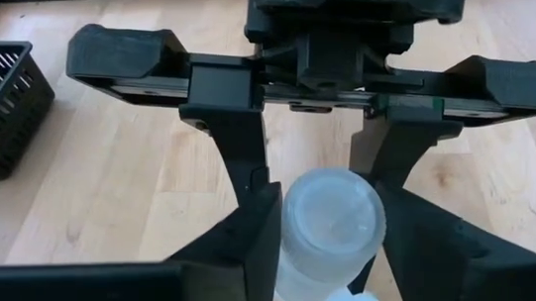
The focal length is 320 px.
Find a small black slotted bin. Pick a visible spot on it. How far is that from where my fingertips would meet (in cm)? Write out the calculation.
Where the fingertips would meet: at (329, 192), depth ≈ 11.0 cm
Small black slotted bin: at (16, 92), depth ≈ 24.5 cm
Ahead = object depth - fingertip depth = 24.5 - 11.0 = 13.5 cm
Right of the fingertips ≈ -22.9 cm
Down from the fingertips ≈ -5.3 cm
Distance = sqrt(ahead^2 + right^2 + down^2) = sqrt(13.5^2 + (-22.9)^2 + (-5.3)^2) = 27.1 cm
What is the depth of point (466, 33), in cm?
28.6
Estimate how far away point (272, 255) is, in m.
0.085
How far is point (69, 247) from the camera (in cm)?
21.9
